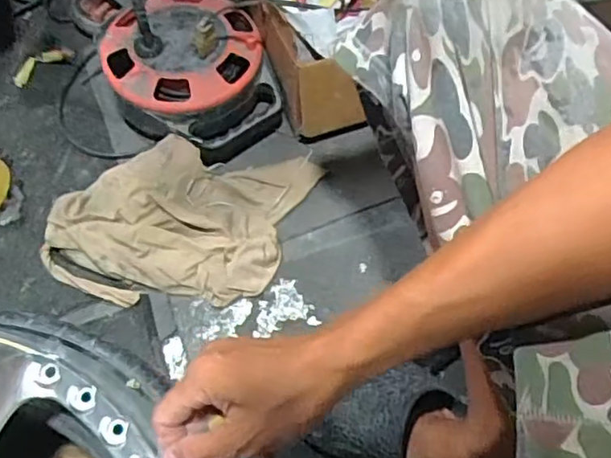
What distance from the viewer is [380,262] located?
722mm

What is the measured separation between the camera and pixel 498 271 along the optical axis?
338 millimetres

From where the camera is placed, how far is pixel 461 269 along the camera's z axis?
0.349 meters

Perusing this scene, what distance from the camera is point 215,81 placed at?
0.758 metres

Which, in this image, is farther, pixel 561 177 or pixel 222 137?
pixel 222 137

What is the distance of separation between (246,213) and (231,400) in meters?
0.384

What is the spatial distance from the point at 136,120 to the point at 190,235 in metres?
0.185

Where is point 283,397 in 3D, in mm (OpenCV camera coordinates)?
(-13, 100, 368)

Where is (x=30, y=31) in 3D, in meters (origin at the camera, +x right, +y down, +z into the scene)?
(-0.416, -0.299, 0.918)

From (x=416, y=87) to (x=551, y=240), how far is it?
5.58 inches

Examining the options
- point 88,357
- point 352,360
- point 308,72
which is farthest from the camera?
point 308,72

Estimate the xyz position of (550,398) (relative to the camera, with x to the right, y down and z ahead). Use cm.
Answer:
(13.2, 9.1, 33.6)

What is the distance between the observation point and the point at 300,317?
697mm

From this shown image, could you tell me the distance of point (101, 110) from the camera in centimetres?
84.3

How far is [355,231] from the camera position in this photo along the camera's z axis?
2.458ft

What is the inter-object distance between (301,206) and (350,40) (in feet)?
1.029

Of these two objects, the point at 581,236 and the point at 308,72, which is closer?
the point at 581,236

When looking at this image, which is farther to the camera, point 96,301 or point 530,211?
point 96,301

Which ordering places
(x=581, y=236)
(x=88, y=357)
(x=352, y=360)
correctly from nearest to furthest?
(x=581, y=236) < (x=352, y=360) < (x=88, y=357)

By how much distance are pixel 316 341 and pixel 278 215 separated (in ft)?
1.255

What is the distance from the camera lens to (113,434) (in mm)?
426

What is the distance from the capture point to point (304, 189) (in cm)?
76.6

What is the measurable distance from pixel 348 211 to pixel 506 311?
43.1 cm
